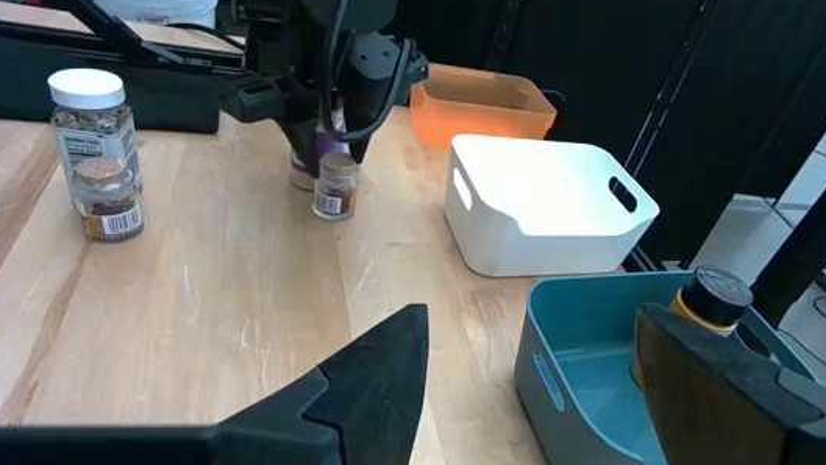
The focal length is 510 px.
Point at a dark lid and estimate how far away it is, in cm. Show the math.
Pixel: (715, 294)
Edges: (693, 279), (742, 314)
Apparent size = √((742 - 693)² + (314 - 279)²) = 60 px
Real size ≈ 4.1 cm
Depth = focal length · real size / apparent size = 510 · 4.1 / 60 = 34.9 cm
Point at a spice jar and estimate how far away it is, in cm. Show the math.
Pixel: (103, 189)
Edges: (99, 158), (112, 239)
Apparent size = √((112 - 99)² + (239 - 158)²) = 82 px
Real size ≈ 6.2 cm
Depth = focal length · real size / apparent size = 510 · 6.2 / 82 = 38.6 cm
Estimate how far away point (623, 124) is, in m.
1.61
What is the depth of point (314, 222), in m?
0.48
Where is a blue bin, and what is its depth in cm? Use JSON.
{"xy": [603, 450], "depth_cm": 28.8}
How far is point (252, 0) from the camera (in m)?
0.57
